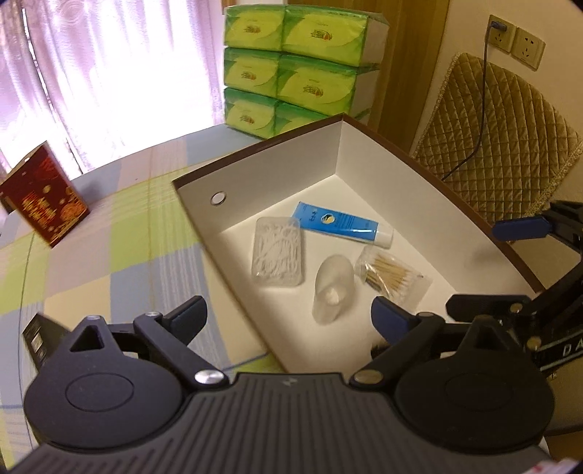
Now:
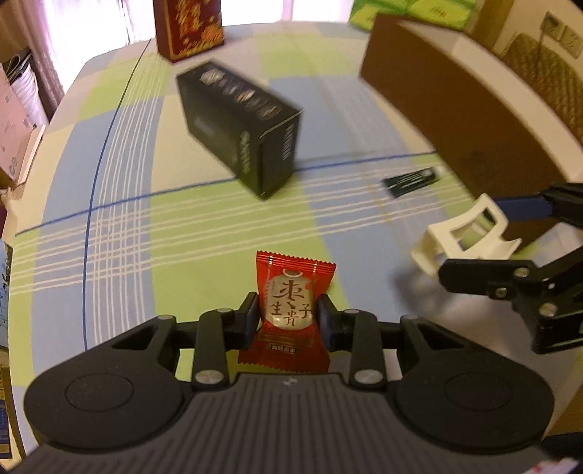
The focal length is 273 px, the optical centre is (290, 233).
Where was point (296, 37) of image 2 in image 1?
[155, 179]
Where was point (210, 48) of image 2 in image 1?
[77, 222]
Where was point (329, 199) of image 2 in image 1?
hidden
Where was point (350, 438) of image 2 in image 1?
on the gripper
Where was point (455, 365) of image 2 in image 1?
on the gripper
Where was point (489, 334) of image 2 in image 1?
out of view
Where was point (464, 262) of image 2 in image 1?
on the gripper
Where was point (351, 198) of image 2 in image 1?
hidden
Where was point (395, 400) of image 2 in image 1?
on the gripper
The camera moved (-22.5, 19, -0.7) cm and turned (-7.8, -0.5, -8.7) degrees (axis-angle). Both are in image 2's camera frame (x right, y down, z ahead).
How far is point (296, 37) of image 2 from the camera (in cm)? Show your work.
Same point in image 1: (155, 179)
Lens distortion: too large to triangulate
Depth ≈ 42.3 cm
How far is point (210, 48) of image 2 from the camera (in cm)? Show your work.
Same point in image 1: (77, 222)
Lens distortion: too large to triangulate
Depth ≈ 36.9 cm
